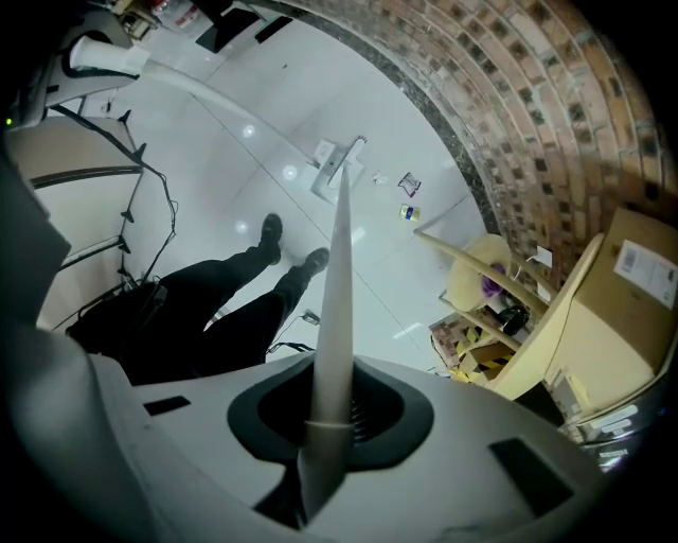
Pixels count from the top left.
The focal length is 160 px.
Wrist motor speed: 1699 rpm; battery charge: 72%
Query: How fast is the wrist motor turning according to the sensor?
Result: The wrist motor is turning at 1699 rpm.
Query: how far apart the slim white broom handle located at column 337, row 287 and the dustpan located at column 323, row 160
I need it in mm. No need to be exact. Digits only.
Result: 757
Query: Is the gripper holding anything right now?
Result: Yes, it appears to be holding a long, pale pole that reaches down toward the floor.
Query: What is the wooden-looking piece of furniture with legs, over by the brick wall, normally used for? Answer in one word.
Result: Sitting
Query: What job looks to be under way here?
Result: Small bits of litter seem to be getting swept up from the floor.
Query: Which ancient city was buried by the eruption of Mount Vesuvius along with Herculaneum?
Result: Pompeii was buried by the eruption in AD 79.
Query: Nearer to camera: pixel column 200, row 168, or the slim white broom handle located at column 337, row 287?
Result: slim white broom handle located at column 337, row 287
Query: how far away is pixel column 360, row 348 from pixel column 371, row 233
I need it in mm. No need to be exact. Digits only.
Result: 846
